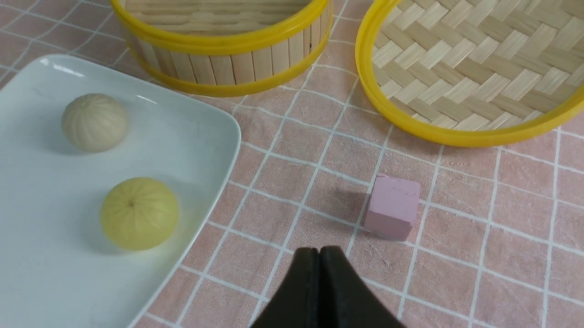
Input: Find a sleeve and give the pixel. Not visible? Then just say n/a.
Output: n/a
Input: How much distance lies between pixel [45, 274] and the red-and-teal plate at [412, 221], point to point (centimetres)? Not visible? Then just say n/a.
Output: n/a
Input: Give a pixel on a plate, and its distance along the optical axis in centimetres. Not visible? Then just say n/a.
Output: [45, 191], 35.0 cm
